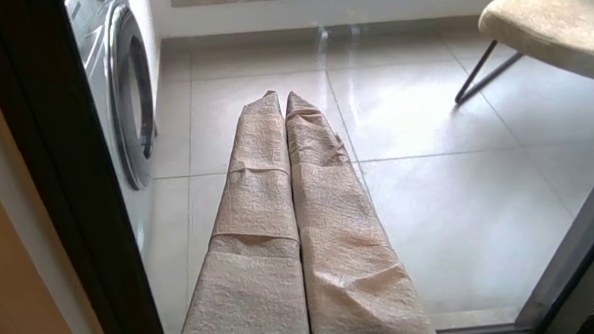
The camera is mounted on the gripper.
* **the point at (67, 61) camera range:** 0.55 meters.
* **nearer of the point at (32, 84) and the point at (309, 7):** The point at (32, 84).
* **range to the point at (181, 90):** 1.93 meters.
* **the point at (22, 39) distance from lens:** 0.52 meters.
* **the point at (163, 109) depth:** 1.84 meters.
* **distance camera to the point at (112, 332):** 0.94 meters.
